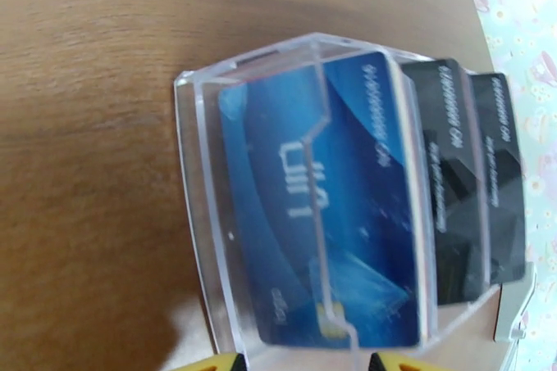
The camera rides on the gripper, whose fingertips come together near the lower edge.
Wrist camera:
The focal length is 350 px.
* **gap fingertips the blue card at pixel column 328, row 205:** 45 millimeters
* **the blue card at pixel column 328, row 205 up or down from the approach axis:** up
